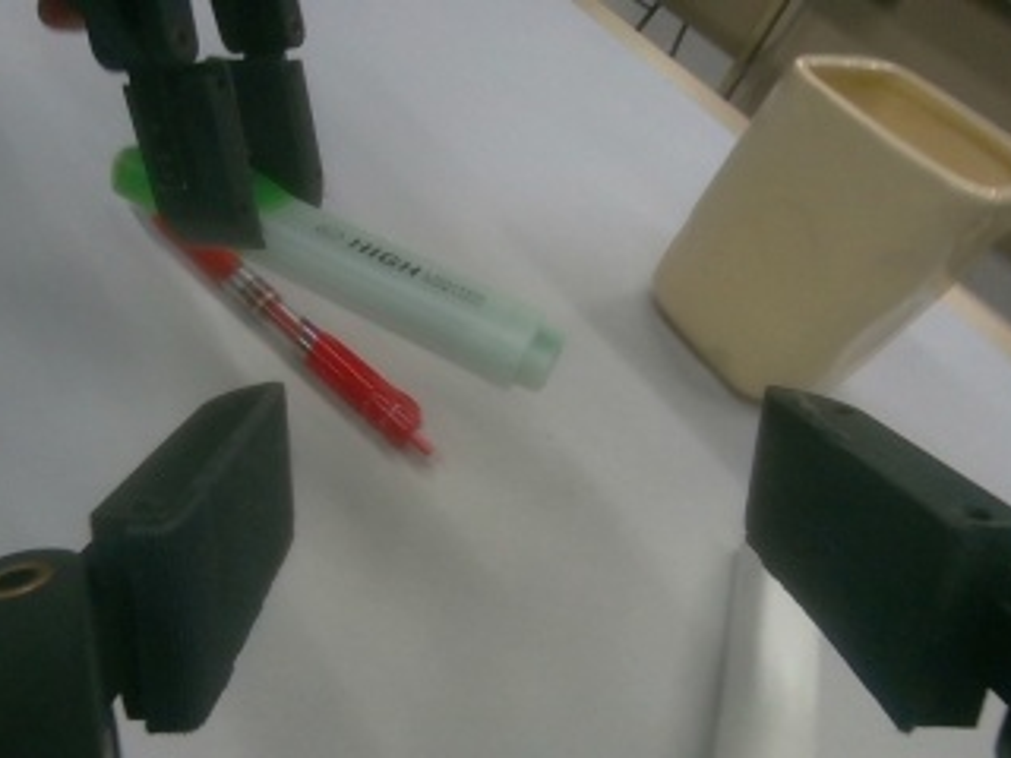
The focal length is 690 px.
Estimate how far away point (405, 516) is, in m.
0.202
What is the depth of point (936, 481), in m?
0.074
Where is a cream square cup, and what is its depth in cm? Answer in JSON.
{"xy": [829, 219], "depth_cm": 23.0}
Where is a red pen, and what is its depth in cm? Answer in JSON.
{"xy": [336, 364], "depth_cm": 21.9}
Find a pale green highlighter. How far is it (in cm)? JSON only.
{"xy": [405, 285], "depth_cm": 16.4}
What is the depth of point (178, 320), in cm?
22.1
